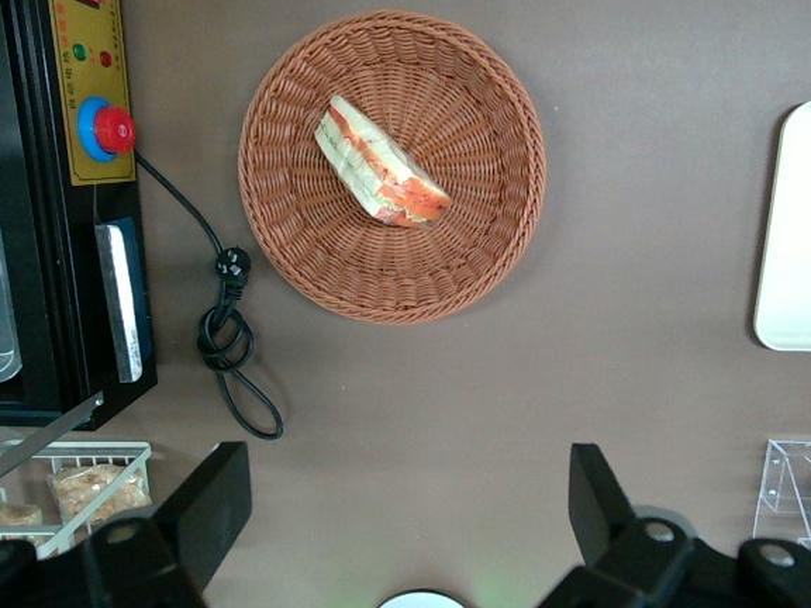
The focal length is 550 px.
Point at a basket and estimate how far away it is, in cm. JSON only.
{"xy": [465, 256], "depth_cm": 57.4}
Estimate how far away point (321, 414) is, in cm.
63.6
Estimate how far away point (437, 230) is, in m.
0.576
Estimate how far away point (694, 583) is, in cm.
9.7
